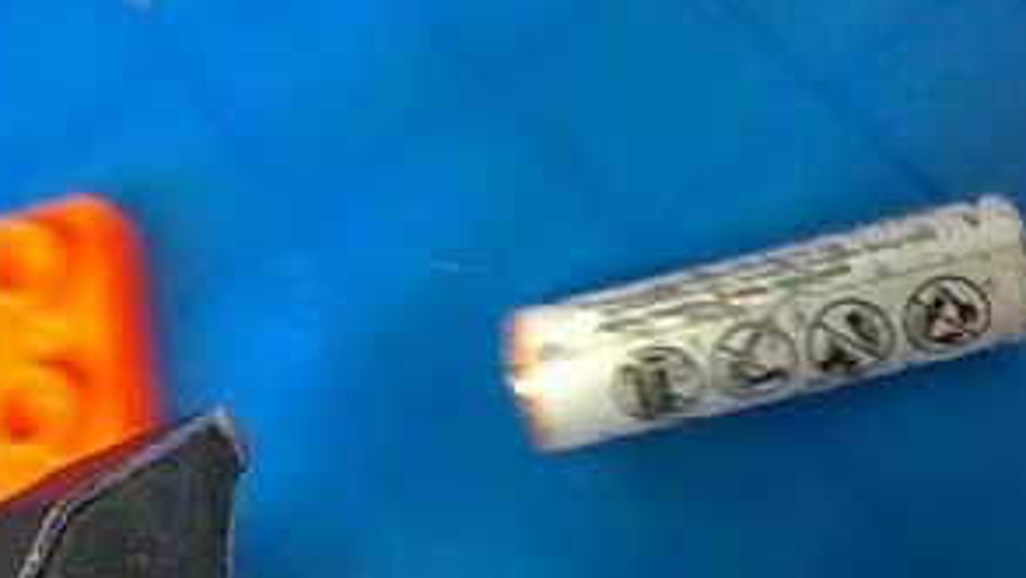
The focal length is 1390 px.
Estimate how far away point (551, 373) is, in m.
0.130
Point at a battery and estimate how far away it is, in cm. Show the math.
Pixel: (933, 285)
Opposite edges: (755, 252), (790, 395)
Apparent span = √((790 - 755)² + (395 - 252)²) = 147 px
Actual span ≈ 1.4 cm
Distance from the camera = focal length × actual span / apparent span = 1390 × 1.4 / 147 = 13.2 cm
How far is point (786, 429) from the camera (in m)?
0.141
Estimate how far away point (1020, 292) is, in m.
0.133
